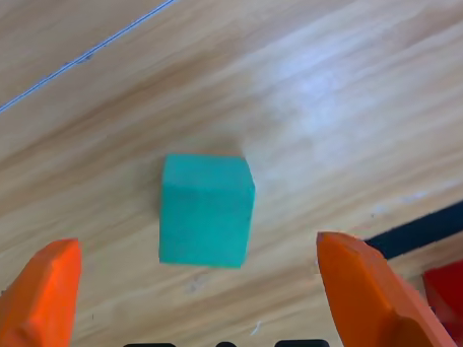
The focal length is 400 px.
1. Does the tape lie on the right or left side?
right
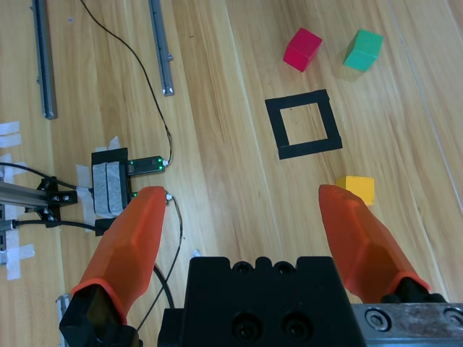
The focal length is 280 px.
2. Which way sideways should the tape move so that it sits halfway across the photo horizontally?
right
